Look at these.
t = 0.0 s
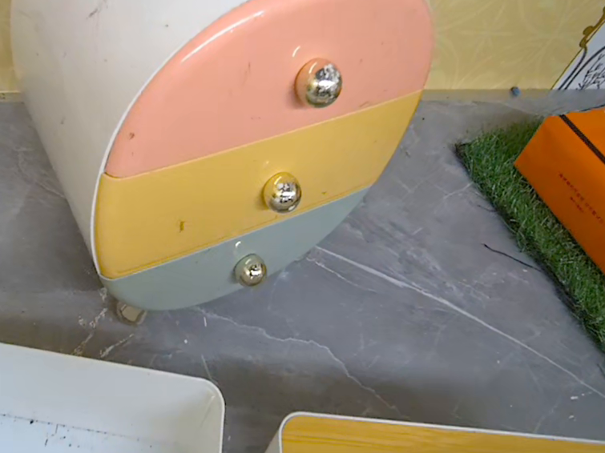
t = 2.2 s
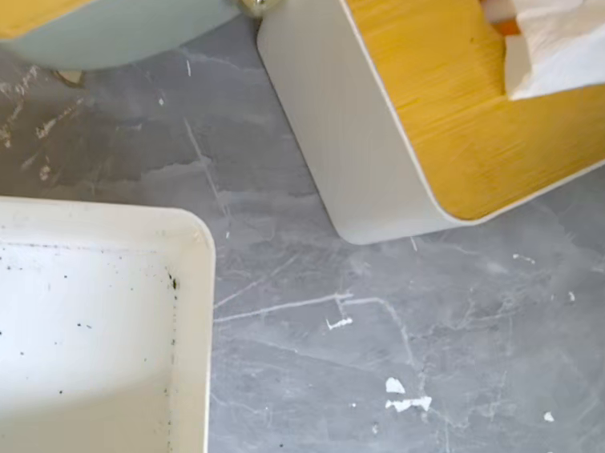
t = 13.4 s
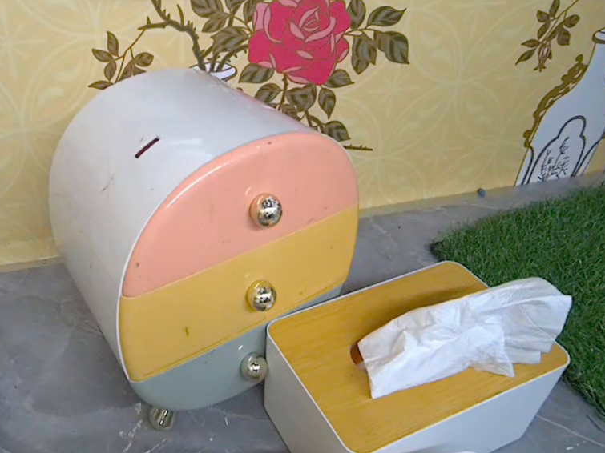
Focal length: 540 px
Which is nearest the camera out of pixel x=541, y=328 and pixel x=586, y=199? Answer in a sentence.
Comparing pixel x=541, y=328 with pixel x=586, y=199, the nearer to the camera is pixel x=541, y=328.
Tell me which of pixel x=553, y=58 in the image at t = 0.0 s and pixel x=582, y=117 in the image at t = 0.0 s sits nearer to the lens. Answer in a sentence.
Comparing pixel x=553, y=58 in the image at t = 0.0 s with pixel x=582, y=117 in the image at t = 0.0 s, the nearer to the camera is pixel x=582, y=117 in the image at t = 0.0 s.
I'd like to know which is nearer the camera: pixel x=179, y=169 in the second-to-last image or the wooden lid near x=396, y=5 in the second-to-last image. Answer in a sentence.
Checking pixel x=179, y=169 in the second-to-last image against the wooden lid near x=396, y=5 in the second-to-last image, the one with less depth is the wooden lid near x=396, y=5 in the second-to-last image.
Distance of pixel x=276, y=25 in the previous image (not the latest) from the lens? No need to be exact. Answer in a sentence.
Seen from the camera, pixel x=276, y=25 in the previous image (not the latest) lies at a depth of 26cm.
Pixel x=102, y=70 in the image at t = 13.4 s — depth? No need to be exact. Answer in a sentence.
The z-distance from the camera to pixel x=102, y=70 in the image at t = 13.4 s is 55cm.
